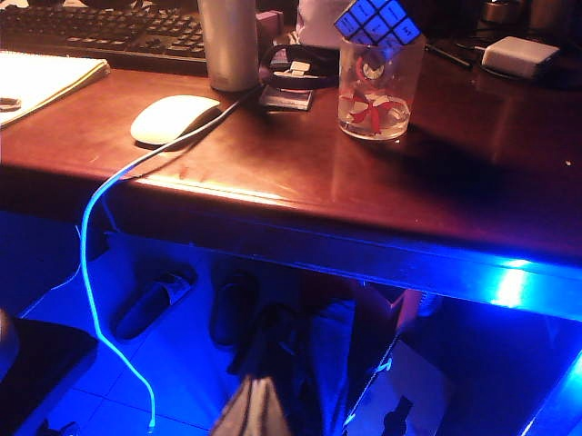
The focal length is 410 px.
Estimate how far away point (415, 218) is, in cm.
32.0
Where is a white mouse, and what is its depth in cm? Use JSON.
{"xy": [175, 115], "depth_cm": 43.5}
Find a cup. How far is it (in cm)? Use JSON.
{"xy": [378, 76], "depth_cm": 38.5}
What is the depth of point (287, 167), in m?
0.380
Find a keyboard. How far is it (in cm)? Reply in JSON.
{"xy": [160, 41], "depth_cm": 60.5}
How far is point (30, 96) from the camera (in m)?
0.488
